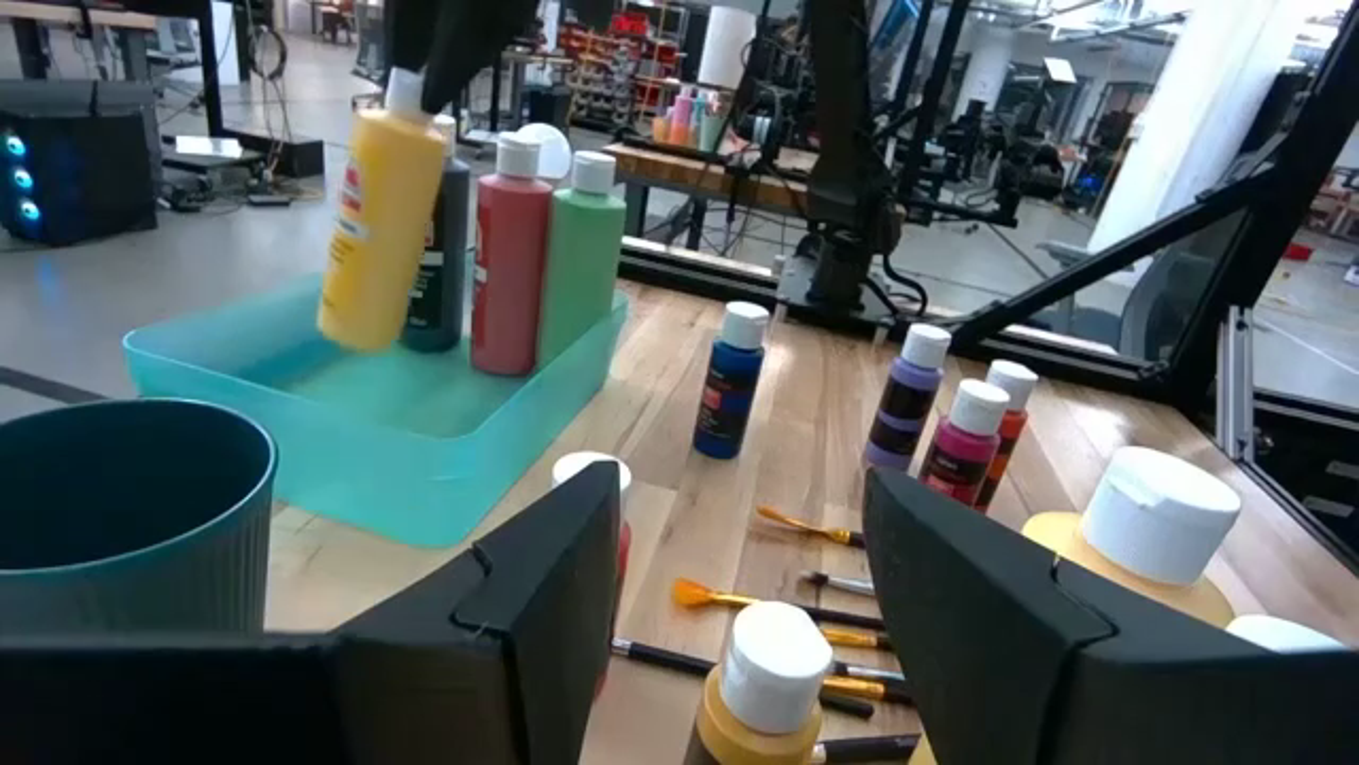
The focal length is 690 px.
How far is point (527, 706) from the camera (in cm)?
6.3
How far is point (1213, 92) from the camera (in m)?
2.750
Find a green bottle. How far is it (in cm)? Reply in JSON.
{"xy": [585, 245], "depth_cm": 46.1}
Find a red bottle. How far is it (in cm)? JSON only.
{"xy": [512, 245], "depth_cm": 46.8}
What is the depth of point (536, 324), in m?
0.505
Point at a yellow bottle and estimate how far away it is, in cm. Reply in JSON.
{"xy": [385, 202], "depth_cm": 37.8}
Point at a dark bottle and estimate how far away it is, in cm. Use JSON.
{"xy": [442, 253], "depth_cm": 49.3}
